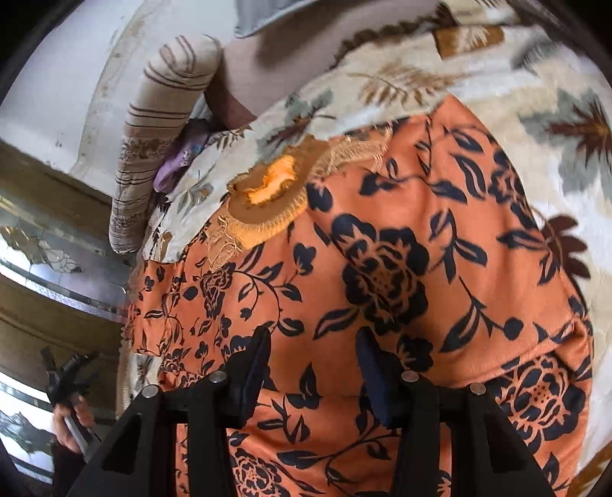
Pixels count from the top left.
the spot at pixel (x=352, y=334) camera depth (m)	0.144
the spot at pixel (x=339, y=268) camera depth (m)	0.166
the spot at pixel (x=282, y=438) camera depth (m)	0.137
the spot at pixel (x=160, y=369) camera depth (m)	0.292
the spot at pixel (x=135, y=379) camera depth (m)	0.395
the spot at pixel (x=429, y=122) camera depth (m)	0.156
